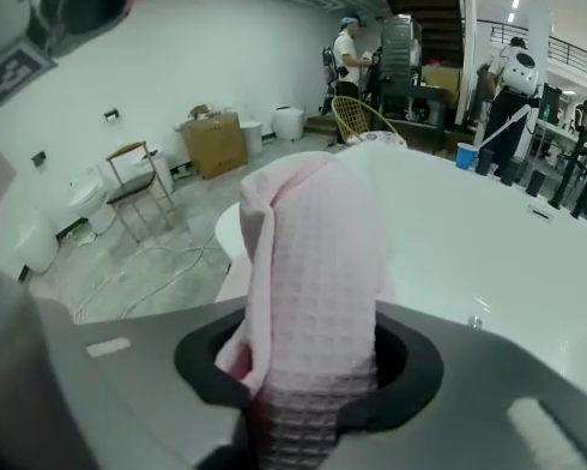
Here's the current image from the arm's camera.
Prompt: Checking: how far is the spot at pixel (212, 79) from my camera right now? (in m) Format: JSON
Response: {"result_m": 1.910}

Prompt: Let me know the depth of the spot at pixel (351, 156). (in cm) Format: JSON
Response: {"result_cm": 59.7}

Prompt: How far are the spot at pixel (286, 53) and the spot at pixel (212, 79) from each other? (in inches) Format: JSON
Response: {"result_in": 56.3}

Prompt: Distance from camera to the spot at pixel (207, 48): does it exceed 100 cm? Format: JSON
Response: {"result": true}

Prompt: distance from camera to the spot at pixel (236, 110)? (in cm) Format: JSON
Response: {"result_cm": 228.6}

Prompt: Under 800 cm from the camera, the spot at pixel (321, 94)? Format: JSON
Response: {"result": true}

